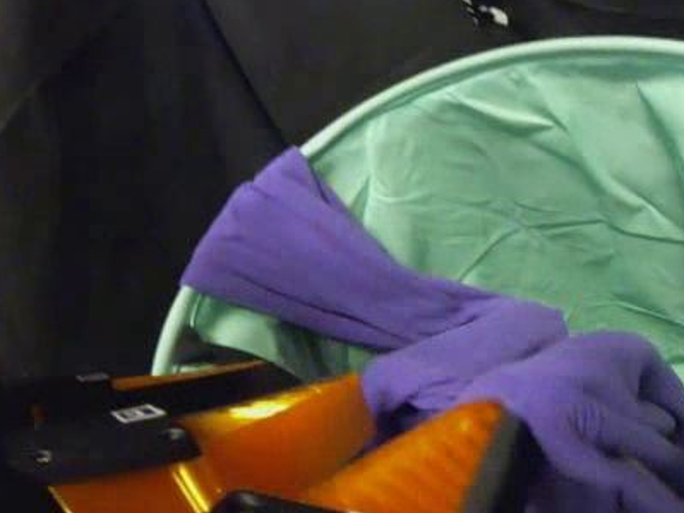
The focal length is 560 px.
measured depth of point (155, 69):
0.54 m.
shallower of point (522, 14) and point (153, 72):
Point (522, 14).
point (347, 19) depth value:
0.46 m.
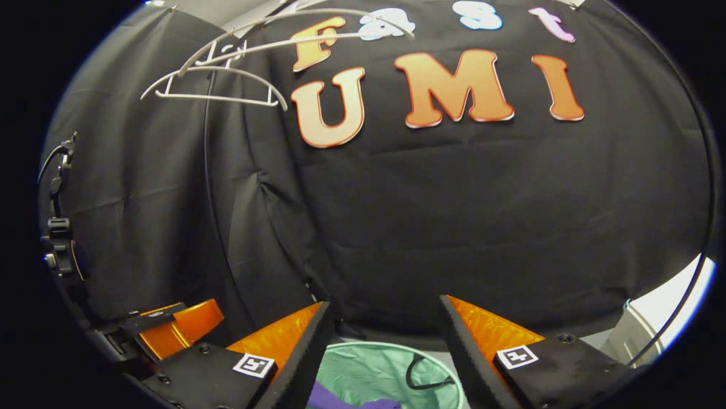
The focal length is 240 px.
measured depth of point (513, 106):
0.32 m.
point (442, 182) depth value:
0.41 m.
